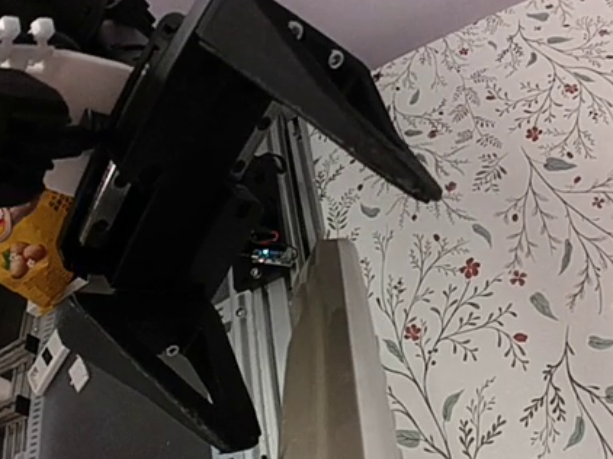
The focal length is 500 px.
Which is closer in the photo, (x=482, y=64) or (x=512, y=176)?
(x=512, y=176)

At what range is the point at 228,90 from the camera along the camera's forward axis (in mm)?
157

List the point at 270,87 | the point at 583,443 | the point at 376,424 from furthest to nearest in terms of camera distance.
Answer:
the point at 583,443 → the point at 270,87 → the point at 376,424

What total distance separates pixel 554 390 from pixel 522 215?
166 millimetres

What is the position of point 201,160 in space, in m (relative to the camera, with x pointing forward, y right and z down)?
(0.168, -0.036, -0.024)

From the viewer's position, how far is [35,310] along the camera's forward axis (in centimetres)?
76.4

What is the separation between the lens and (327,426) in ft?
0.25

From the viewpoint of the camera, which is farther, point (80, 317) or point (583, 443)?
point (583, 443)

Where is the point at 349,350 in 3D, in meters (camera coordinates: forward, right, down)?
(0.097, 0.009, 0.024)

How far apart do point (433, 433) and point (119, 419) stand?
384mm

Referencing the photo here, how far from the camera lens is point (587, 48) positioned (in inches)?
19.10

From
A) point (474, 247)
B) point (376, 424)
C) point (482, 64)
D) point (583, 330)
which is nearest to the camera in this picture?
point (376, 424)

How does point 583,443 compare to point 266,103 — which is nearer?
point 266,103

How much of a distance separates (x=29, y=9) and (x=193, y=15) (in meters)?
0.08

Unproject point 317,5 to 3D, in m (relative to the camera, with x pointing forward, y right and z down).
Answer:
(0.628, 0.013, -0.305)

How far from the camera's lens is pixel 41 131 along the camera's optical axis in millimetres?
121

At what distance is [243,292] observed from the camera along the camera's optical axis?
1.820 feet

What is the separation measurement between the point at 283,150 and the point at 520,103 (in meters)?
0.30

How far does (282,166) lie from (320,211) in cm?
10.4

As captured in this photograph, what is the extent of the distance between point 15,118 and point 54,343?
673mm

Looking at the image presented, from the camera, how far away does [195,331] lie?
0.605 feet

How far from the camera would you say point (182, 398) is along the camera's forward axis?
0.14 m

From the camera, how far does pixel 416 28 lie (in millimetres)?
668
